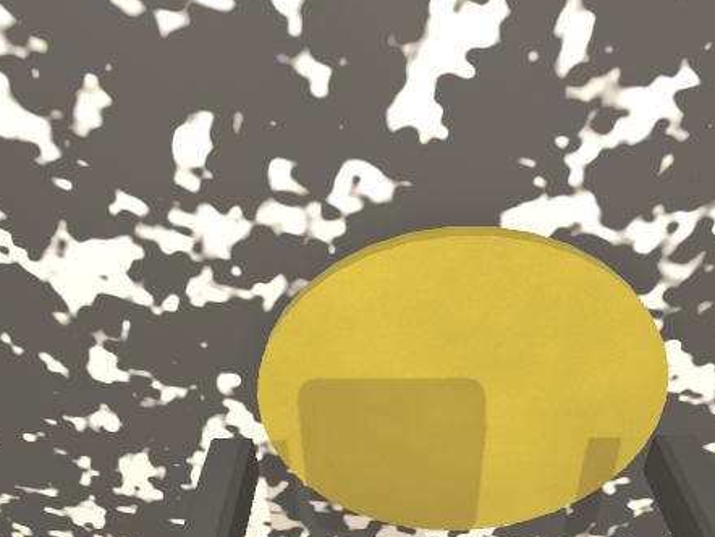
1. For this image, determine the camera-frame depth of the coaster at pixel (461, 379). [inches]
Approximately 5.3 inches.
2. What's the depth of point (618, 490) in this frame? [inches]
Approximately 6.3 inches.
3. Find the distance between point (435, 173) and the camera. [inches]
Approximately 4.4 inches.
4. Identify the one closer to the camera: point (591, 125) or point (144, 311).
Point (591, 125).
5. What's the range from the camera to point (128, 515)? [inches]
Approximately 6.9 inches.
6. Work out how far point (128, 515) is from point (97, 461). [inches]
Approximately 1.0 inches.
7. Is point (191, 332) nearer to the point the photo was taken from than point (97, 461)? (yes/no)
Yes.
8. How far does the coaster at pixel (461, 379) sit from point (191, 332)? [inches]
Approximately 2.5 inches.
